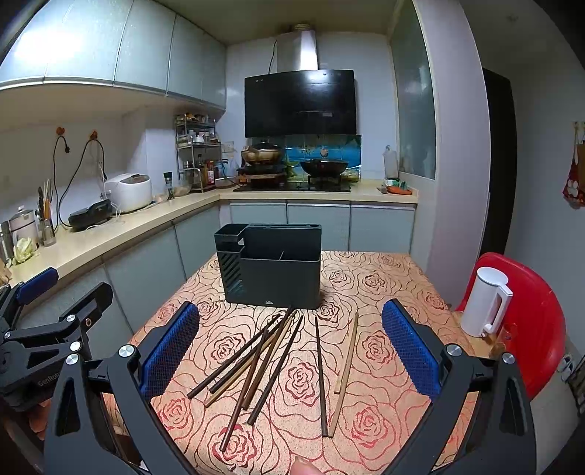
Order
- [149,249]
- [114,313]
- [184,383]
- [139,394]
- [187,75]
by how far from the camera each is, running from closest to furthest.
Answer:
[139,394] → [184,383] → [114,313] → [149,249] → [187,75]

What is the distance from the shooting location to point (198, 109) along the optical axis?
1.432 m

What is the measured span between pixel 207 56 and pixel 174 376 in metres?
1.956

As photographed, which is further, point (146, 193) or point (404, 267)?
point (146, 193)

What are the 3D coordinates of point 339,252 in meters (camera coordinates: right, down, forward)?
(0.151, 0.049, 0.724)

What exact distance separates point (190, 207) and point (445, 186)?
1.227 m

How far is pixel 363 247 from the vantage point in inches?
50.82

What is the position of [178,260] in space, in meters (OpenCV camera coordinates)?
(-0.560, 0.112, 1.018)

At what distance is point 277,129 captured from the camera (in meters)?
1.571

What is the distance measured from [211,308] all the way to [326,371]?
0.941 feet

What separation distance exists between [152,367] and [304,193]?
123.9 centimetres

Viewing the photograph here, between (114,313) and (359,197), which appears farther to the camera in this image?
(359,197)

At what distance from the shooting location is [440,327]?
35.9cm

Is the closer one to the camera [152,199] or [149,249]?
[149,249]

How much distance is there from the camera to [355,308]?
45.3 centimetres

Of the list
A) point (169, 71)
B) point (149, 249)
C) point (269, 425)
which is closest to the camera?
point (269, 425)

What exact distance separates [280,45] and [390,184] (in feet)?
4.637

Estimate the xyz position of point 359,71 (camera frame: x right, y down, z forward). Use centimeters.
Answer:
(52.8, -129.7, 137.2)

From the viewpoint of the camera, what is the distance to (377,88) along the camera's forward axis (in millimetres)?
1398

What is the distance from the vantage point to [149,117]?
1.086 metres

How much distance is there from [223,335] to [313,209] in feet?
3.246

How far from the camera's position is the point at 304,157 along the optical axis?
1.719m

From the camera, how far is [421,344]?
73mm
